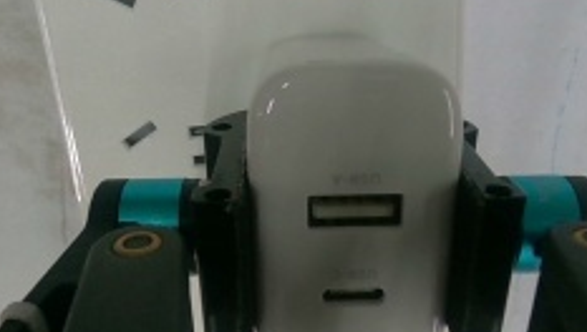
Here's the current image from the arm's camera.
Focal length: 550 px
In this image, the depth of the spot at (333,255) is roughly 8.5 cm.
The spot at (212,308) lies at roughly 8.0 cm from the camera.
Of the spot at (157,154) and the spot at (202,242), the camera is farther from the spot at (157,154).
